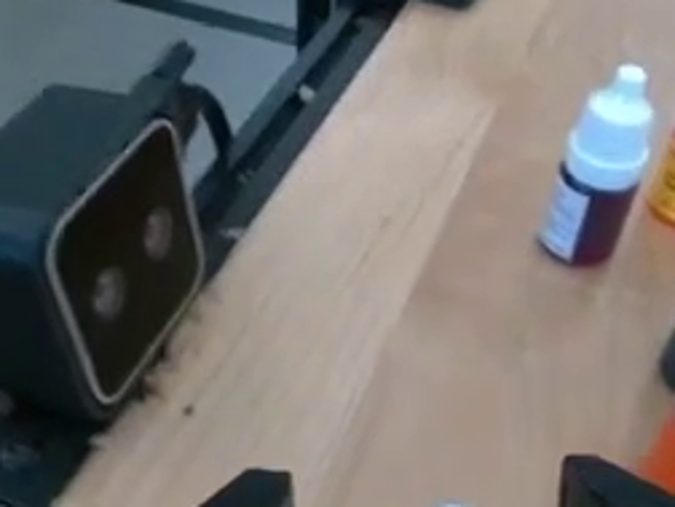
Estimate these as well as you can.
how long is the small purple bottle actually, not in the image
~4.6 cm

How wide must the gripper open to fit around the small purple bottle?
~1.6 cm

